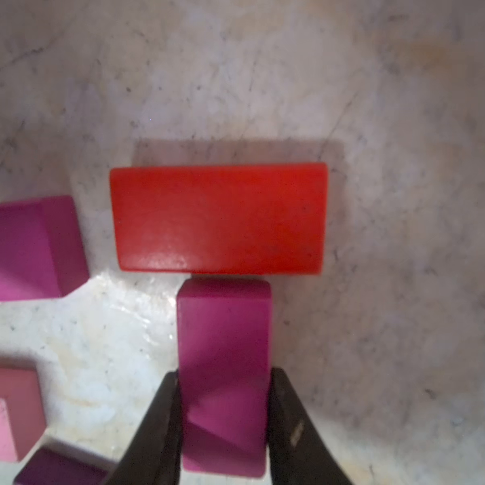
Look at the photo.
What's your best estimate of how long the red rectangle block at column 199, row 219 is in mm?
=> ~64 mm.
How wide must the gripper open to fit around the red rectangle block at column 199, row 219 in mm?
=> ~31 mm.
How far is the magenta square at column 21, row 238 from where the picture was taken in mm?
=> ~87 mm.
